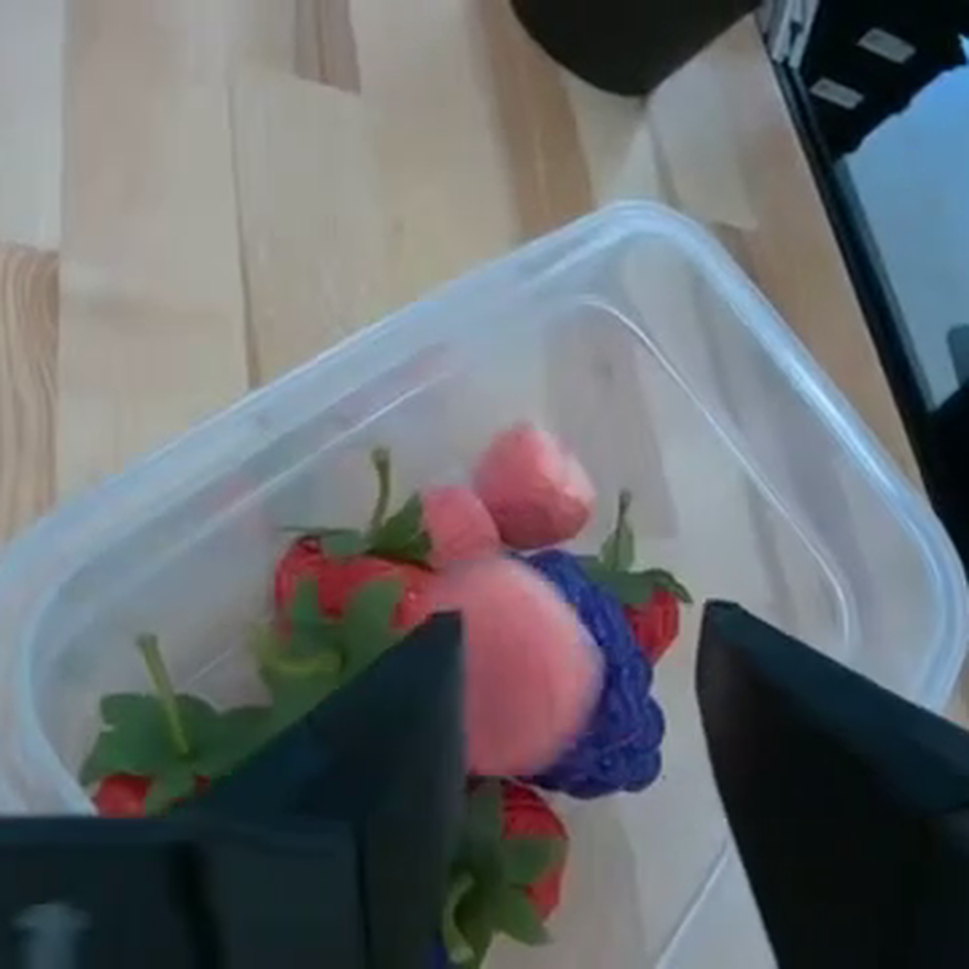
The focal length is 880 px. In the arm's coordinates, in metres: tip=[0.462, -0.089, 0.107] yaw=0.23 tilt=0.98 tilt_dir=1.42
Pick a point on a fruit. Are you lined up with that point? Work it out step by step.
Fruit: at (534, 668)
Spot straight below the gripper: (313, 797)
Offset right in the picture ≈ 0.022 m
Offset up in the picture ≈ 0.015 m
Picture right, in the arm's axes = (cos(yaw), sin(yaw)) = (cos(0.23), sin(0.23)) = (0.974, 0.228)
Picture up, in the arm's axes = (-sin(yaw), cos(yaw)) = (-0.228, 0.974)
Move = offset right · picture right + offset up · picture up = 0.022 · (0.974, 0.228) + 0.015 · (-0.228, 0.974) = (0.018, 0.020) m
New position = tip + move = (0.462, -0.089) + (0.018, 0.020) = (0.480, -0.069) m
Distance to move = √(0.018² + 0.020²) = 0.027 m
Lined up (within 0.02 m)? 0.027 ≥ 0.02, so no
